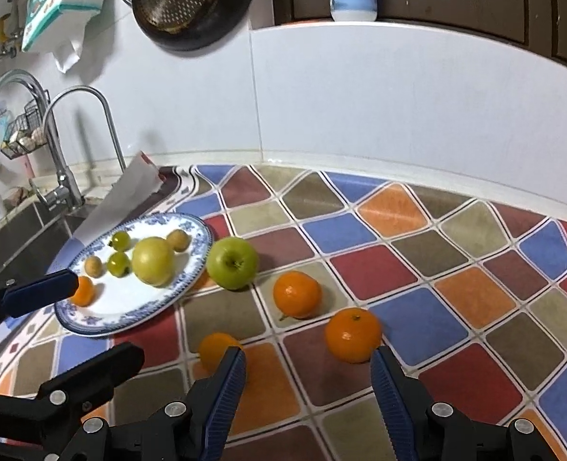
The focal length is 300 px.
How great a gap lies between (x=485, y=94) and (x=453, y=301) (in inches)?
9.81

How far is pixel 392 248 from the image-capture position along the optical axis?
12.16 inches

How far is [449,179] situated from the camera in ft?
1.105

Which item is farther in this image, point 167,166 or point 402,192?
point 167,166

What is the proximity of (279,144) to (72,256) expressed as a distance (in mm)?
372

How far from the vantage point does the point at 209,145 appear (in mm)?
474

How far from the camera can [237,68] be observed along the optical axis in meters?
0.379

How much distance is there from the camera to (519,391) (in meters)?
0.146

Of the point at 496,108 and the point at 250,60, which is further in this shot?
the point at 250,60

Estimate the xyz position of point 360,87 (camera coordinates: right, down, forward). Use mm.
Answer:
(92, -183, 331)

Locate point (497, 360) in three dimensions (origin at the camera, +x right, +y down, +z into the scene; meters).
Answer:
(0.173, 0.100, 0.175)

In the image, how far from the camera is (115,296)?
0.935 ft

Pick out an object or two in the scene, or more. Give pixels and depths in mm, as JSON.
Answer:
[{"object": "checked mat", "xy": [471, 288], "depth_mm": 246}]

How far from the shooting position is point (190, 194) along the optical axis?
1.578ft

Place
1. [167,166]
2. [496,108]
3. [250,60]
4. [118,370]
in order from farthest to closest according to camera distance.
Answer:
[167,166], [250,60], [496,108], [118,370]

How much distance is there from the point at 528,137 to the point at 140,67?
1.999 ft

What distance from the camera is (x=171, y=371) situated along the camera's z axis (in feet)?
0.676

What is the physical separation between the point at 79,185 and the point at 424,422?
0.892 meters
